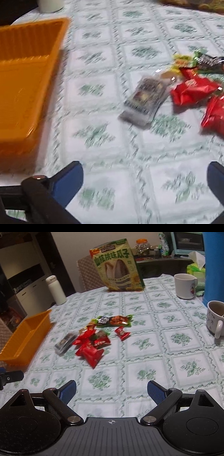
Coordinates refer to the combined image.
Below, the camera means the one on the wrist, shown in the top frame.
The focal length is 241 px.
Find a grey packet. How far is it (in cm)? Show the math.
Position in the image: (144, 101)
Edges: (134, 92), (159, 107)
Span in pixels = sqrt((159 - 134)^2 + (107 - 92)^2) = 29 px
Physical span: about 4.1 cm
Depth = focal length * physical span / span in pixels = 241 * 4.1 / 29 = 34.1 cm
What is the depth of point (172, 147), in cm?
29.2
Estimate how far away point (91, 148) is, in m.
0.289
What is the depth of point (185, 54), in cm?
42.9
